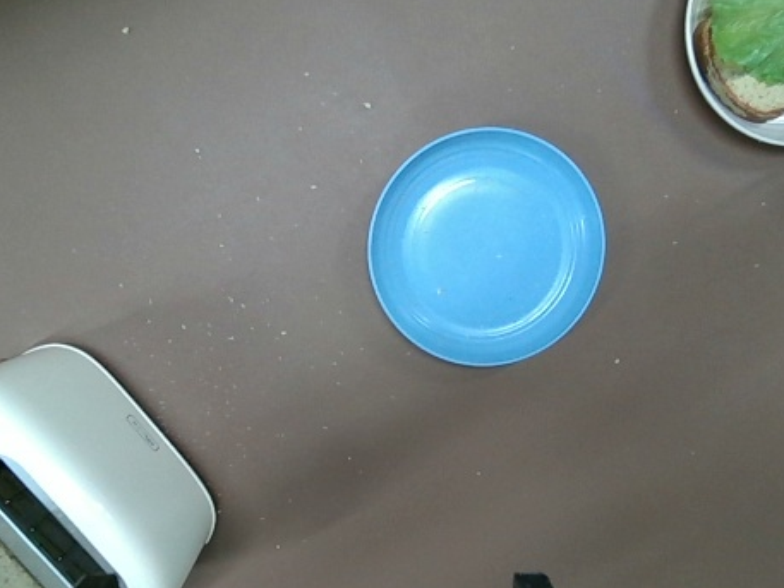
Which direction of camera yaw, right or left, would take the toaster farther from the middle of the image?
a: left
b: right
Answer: b
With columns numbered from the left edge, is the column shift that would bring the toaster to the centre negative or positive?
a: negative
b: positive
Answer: b
